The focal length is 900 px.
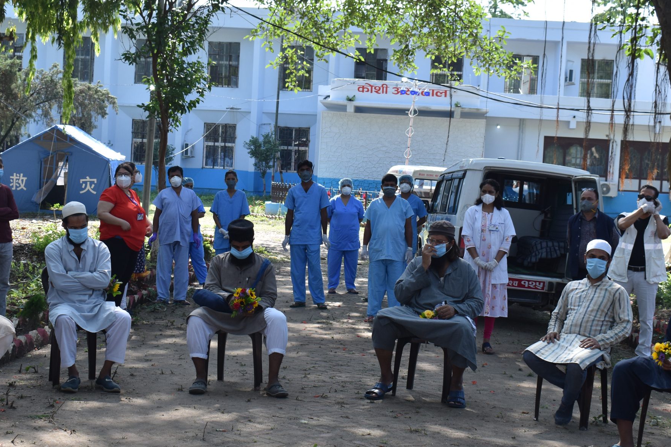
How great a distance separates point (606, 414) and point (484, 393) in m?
1.16

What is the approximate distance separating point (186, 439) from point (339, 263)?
325 inches

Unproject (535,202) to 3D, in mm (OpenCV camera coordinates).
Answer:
(2913, -305, 13080)

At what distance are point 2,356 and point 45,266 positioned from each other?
0.91 metres

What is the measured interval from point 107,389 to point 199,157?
36134 millimetres

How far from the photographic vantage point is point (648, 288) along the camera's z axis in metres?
9.37

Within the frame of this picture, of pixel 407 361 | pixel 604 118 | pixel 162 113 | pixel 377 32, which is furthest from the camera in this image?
pixel 604 118

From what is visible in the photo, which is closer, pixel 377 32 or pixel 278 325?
pixel 278 325

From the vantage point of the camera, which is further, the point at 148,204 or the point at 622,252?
the point at 148,204

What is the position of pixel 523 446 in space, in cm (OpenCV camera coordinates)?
(130, 154, 613)

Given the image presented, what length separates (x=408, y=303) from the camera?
7.62 metres

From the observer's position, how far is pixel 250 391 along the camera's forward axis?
7.40 metres

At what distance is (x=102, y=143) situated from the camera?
4007cm

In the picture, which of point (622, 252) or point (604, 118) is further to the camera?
point (604, 118)

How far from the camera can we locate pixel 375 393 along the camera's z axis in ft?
23.7

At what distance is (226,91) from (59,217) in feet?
60.0

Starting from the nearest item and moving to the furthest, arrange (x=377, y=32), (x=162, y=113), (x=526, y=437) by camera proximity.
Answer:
(x=526, y=437) < (x=162, y=113) < (x=377, y=32)

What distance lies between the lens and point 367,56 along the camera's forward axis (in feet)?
137

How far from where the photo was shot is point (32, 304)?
29.9ft

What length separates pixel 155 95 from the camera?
1546cm

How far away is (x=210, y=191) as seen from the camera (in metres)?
42.0

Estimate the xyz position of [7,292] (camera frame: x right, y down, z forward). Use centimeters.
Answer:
(-352, 74, 958)

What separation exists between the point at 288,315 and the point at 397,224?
1.97m
